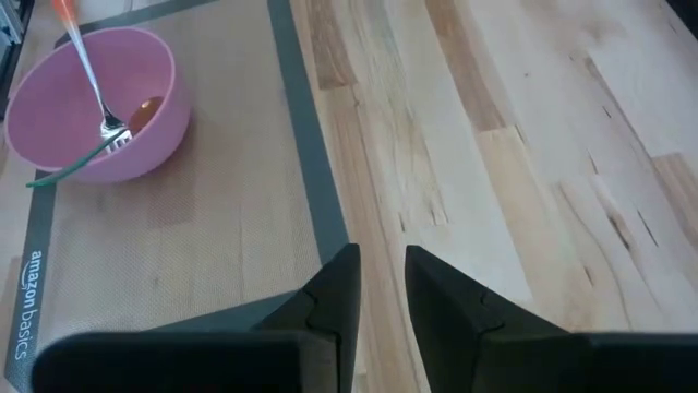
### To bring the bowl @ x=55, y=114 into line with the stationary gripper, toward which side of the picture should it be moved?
Right.

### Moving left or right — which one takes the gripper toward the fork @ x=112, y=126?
Left.

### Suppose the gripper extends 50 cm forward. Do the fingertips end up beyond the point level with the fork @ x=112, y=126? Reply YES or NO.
YES.

